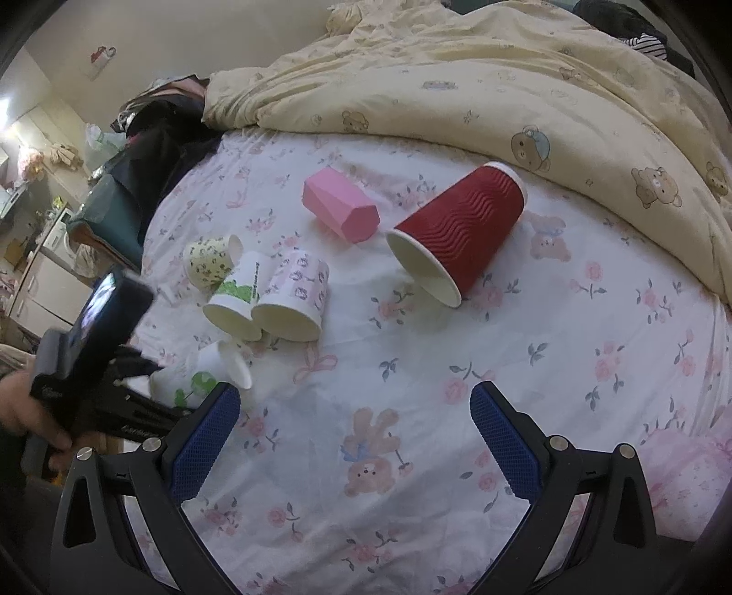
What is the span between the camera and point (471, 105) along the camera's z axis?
263 mm

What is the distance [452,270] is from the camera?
19.4 centimetres

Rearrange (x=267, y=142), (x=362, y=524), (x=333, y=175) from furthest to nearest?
(x=267, y=142) → (x=333, y=175) → (x=362, y=524)

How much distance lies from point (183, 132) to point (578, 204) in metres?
1.23

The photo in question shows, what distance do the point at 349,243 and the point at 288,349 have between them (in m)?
0.14

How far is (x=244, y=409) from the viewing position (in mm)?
267

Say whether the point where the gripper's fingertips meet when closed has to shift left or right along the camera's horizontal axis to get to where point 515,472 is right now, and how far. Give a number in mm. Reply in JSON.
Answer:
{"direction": "right", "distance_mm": 51}

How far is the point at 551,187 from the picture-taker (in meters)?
0.24

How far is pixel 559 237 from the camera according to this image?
0.22m

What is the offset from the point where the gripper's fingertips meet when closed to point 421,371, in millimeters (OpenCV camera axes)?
(55, 20, 100)

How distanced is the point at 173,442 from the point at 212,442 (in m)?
0.02

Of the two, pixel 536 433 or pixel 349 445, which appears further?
pixel 349 445

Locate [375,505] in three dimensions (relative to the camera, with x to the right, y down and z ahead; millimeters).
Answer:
(16, 158, 179)

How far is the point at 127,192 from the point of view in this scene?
48.4 centimetres

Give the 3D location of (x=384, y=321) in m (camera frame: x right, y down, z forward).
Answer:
(0.028, 0.016, 0.265)

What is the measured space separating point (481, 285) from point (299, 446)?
22.2 centimetres

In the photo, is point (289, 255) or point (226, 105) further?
point (226, 105)

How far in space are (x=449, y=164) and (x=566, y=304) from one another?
221 millimetres

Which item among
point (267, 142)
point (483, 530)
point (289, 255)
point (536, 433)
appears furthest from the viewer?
point (267, 142)

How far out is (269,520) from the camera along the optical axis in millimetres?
197

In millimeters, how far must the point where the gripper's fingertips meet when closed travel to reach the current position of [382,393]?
112

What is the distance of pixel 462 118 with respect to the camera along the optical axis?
272mm

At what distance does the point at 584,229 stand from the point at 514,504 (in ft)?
0.87

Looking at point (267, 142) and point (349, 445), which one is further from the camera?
point (267, 142)

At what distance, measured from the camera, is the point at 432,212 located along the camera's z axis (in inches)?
8.20

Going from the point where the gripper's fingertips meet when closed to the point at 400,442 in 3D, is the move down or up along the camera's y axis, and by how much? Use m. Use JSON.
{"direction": "down", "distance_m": 0.074}

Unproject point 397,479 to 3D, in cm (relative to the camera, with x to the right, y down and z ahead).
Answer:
(3.3, 13.6, 18.8)
